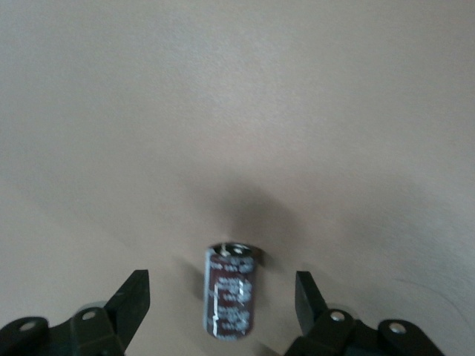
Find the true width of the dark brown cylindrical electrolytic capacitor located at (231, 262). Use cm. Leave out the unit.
2.8
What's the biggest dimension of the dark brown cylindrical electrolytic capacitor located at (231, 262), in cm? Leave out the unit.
5.1
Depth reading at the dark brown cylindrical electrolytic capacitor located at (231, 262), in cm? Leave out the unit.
15.3
